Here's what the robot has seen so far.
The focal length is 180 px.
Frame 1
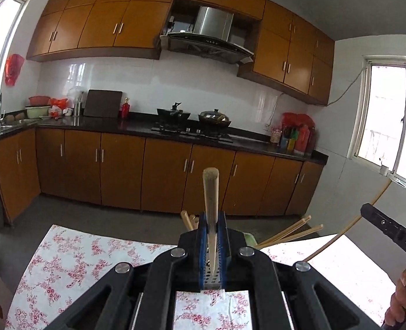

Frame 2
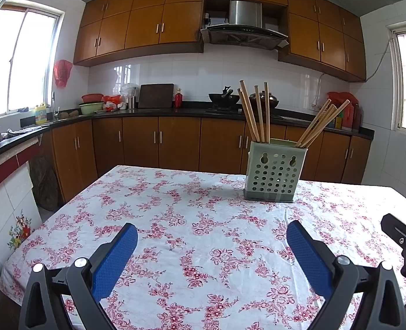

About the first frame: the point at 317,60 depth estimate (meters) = 1.53
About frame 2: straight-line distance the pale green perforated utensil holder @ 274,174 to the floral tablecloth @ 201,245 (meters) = 0.23
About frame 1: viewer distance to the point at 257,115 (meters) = 2.02
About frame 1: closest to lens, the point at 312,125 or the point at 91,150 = point at 91,150
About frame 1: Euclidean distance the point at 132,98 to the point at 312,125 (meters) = 2.11
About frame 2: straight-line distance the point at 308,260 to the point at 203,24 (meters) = 2.03
